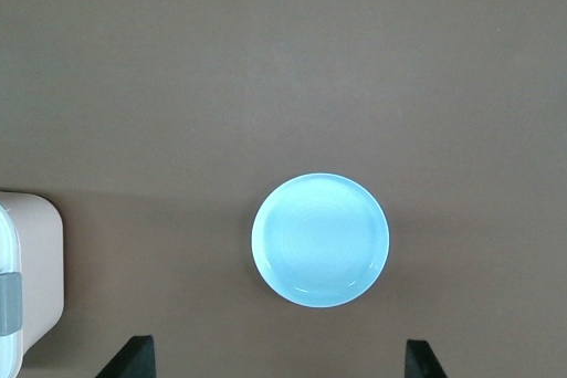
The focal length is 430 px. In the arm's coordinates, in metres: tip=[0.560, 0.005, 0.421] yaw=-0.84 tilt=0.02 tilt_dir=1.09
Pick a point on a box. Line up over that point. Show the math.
Box: pixel (0, 293)
Spot straight below the gripper: (303, 207)
Gap right in the picture ~ -0.313 m
Gap up in the picture ~ -0.067 m
Picture right, in the arm's axes = (cos(yaw), sin(yaw)) = (cos(-0.84), sin(-0.84)) = (0.667, -0.745)
Picture up, in the arm's axes = (-sin(yaw), cos(yaw)) = (0.745, 0.667)
Move = gap right * picture right + gap up * picture up = -0.313 * (0.667, -0.745) + (-0.067) * (0.745, 0.667) = (-0.259, 0.188) m
New position = tip + move = (0.560, 0.005) + (-0.259, 0.188) = (0.301, 0.193) m
Length of the move = sqrt((-0.259)**2 + 0.188**2) = 0.320 m
Lined up before the move (within 0.02 m)? 0.320 >= 0.02, so no
